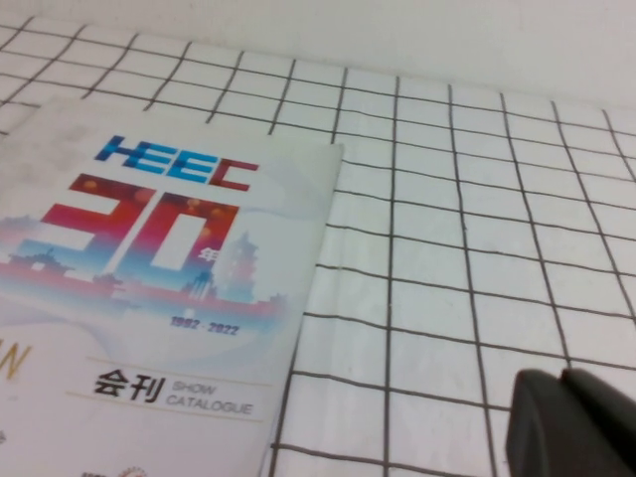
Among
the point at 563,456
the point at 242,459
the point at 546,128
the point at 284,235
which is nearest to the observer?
the point at 563,456

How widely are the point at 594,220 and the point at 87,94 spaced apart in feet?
1.25

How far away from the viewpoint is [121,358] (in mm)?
274

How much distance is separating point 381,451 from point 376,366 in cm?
4.6

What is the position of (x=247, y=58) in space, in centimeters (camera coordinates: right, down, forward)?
(-6.2, -17.5, 54.8)

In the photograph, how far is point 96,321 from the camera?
288 millimetres

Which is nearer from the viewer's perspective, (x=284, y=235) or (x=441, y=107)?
(x=284, y=235)

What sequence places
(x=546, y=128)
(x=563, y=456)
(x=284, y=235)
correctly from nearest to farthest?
1. (x=563, y=456)
2. (x=284, y=235)
3. (x=546, y=128)

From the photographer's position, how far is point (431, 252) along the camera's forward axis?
14.61 inches

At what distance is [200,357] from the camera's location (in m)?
0.28

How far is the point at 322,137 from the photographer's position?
46.1 cm

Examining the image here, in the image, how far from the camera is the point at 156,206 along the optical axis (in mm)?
359

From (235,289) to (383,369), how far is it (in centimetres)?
8.7

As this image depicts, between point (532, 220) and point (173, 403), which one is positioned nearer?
point (173, 403)

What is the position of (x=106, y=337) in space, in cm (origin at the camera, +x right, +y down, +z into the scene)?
(-9.7, 4.0, 28.1)

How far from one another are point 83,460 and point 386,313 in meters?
0.16

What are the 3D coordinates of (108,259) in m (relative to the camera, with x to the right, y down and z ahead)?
(-0.109, 0.004, 0.319)

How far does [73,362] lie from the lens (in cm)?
26.9

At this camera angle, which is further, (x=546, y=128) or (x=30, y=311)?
(x=546, y=128)

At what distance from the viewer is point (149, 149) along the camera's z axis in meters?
0.40

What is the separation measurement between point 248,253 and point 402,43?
30.0 centimetres

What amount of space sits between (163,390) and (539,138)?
0.38 meters

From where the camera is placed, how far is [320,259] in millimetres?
351
